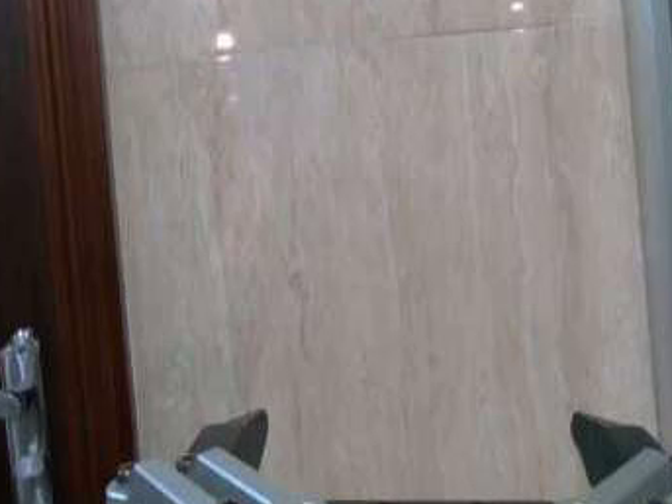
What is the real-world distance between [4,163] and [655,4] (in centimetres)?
62.3

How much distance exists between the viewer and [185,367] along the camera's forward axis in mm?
559

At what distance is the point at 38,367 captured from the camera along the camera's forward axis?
0.635 m

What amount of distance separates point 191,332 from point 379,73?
0.776ft

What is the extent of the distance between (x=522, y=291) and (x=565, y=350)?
0.191ft

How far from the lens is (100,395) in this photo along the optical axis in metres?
0.534

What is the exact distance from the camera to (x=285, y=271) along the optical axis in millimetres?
564

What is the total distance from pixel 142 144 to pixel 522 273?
348mm

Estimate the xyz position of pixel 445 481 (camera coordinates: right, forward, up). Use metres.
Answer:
(0.100, 0.570, -0.153)

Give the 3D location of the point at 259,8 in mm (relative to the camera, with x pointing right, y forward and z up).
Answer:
(-66, 565, 162)

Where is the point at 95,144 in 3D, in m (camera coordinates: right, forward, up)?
(-0.195, 0.537, 0.067)

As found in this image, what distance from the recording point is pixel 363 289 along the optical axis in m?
0.567

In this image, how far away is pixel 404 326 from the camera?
1.865 ft

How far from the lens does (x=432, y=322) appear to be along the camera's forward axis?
570 mm

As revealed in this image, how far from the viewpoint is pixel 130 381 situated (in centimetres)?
54.4

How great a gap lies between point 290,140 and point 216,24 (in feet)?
0.327

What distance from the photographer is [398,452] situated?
0.567 meters

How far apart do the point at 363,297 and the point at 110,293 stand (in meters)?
0.210
